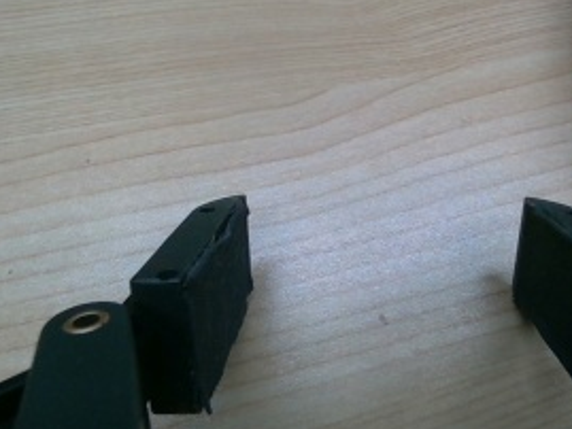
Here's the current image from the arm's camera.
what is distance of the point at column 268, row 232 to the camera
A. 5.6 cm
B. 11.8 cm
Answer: B.
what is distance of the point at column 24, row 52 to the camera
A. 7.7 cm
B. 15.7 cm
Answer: B.
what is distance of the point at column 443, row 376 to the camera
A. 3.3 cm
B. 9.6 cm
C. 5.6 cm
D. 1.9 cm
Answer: B.
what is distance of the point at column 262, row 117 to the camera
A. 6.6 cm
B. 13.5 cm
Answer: B.
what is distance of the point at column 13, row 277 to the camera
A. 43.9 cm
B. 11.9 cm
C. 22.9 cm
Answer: B.
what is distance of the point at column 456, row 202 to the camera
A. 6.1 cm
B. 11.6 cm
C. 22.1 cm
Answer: B.
